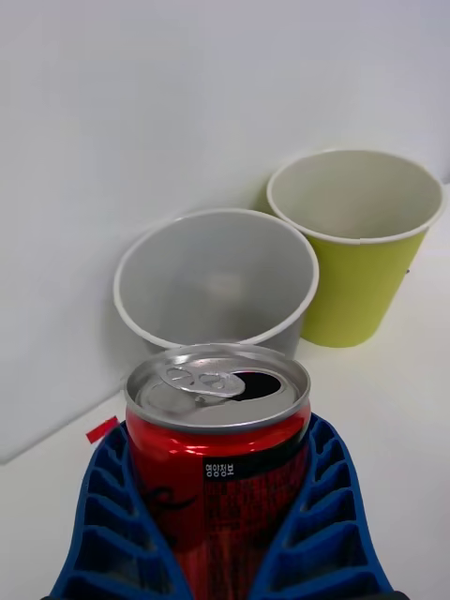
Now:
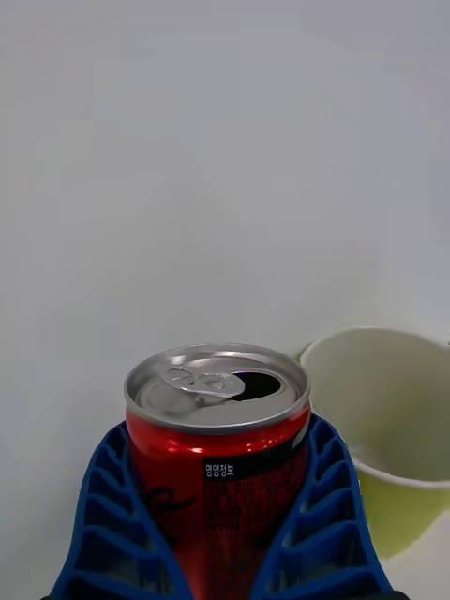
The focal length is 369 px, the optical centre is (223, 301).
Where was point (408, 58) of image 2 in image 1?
out of view
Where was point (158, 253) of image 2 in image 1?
[136, 46]
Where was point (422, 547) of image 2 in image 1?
[382, 336]
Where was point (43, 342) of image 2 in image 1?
[49, 124]
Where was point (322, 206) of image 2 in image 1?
[284, 12]
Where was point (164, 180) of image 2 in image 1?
out of view
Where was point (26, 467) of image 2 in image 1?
[51, 246]
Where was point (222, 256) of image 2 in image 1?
[193, 56]
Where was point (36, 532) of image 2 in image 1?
[66, 312]
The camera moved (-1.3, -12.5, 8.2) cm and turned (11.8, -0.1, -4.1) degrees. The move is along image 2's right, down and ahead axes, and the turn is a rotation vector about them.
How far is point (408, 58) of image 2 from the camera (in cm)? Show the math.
Same point in image 1: out of view, so can't triangulate
Estimated depth ≈ 35.5 cm
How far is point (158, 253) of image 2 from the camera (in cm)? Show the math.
Same point in image 1: (136, 46)
Lens distortion: small
With the camera's turn undone = (136, 46) rotated by (-11.8, 0.1, 4.1) degrees = (160, 141)
Parallax in y = 141 - 253 = -112 px
Pixels from centre = 141 - 301 = -160 px
Depth = (focal length × move down - pixels from centre × move ahead) / parallax = (369 × (-12.5) - (-160) × 8.2) / (-112) = (-4612.5 - (-1312)) / (-112) = -3300.5 / (-112) = 29.5 cm
